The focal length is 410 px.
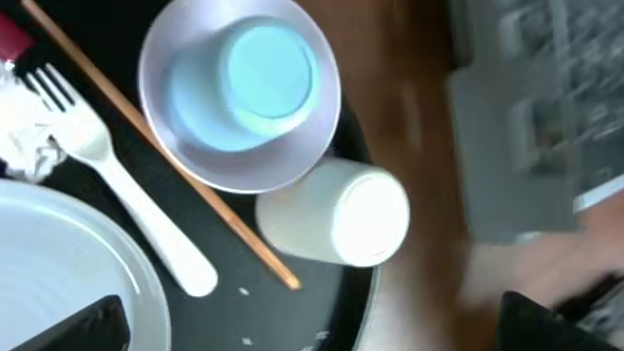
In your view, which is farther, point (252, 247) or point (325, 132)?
point (252, 247)

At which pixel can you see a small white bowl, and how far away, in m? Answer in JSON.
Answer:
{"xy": [171, 72], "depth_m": 0.216}

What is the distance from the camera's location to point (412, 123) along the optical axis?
0.356m

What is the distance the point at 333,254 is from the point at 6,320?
0.178 metres

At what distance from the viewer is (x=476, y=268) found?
1.305 ft

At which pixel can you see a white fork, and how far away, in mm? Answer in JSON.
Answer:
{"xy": [128, 184], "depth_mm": 239}

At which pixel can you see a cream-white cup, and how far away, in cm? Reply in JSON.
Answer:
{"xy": [345, 214], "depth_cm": 22.3}

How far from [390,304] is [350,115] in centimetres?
16.5

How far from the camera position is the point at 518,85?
322 mm

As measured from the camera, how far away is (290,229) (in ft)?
0.835

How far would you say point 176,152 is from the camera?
216 mm

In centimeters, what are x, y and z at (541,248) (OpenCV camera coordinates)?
(25.7, 8.2, 44.9)

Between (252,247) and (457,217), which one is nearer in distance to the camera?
(252,247)

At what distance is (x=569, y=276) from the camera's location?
0.477m

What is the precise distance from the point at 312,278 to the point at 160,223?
12.0 cm

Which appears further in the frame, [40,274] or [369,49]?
[369,49]

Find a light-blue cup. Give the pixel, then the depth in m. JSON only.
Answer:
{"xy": [267, 71], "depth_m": 0.190}

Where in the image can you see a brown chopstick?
(208, 196)

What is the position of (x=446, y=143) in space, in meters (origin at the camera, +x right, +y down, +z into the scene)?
(0.125, -0.030, 0.376)

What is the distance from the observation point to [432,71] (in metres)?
0.367

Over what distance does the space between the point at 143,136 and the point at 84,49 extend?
5.9cm

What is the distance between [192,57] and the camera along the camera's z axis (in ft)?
0.692
